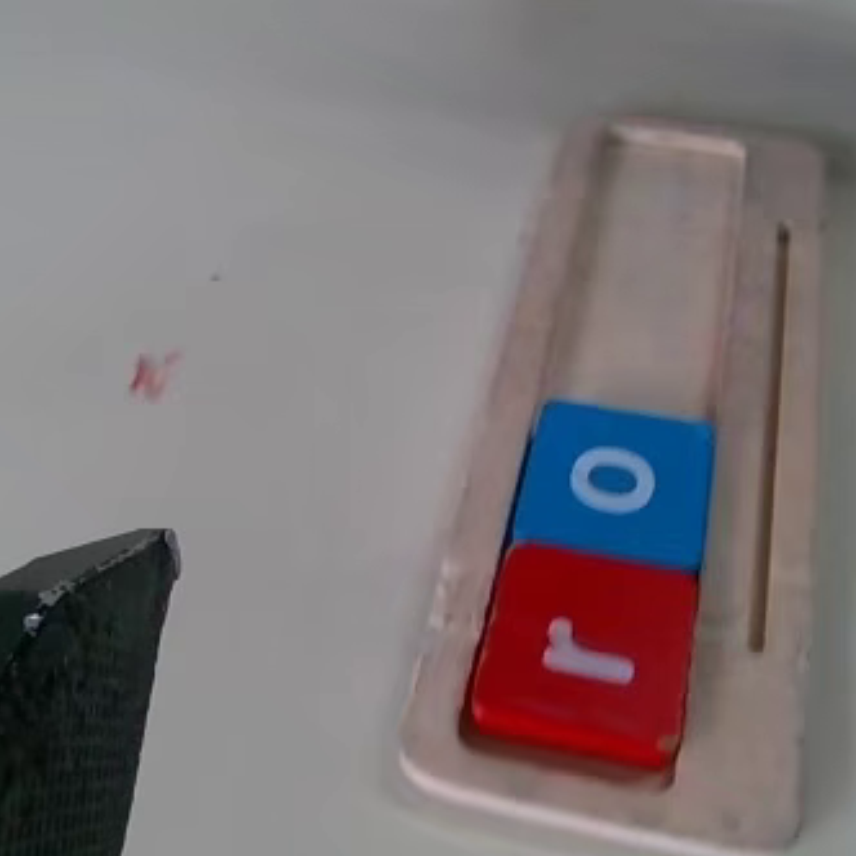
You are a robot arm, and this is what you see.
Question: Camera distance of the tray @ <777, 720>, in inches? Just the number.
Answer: 6.1

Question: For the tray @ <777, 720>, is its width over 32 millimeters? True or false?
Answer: True

